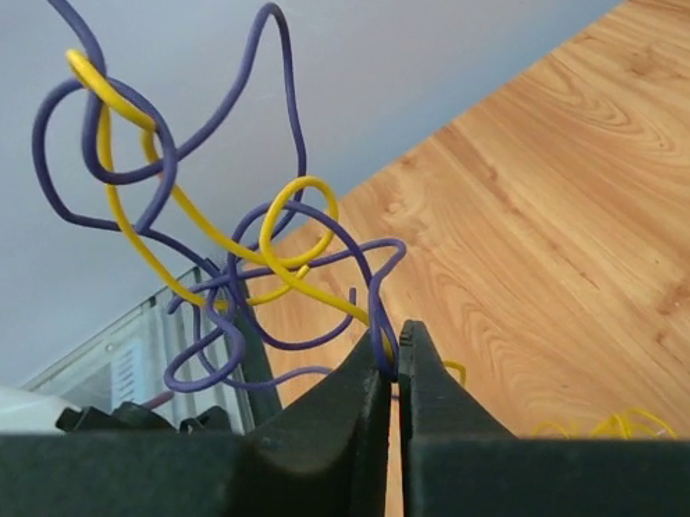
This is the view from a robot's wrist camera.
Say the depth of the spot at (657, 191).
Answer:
42.6 centimeters
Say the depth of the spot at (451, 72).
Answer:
63.2 centimeters
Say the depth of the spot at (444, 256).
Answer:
50.3 centimeters
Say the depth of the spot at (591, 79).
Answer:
54.5 centimeters
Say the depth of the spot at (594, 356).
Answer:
37.3 centimeters
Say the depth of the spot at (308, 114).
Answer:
62.2 centimeters
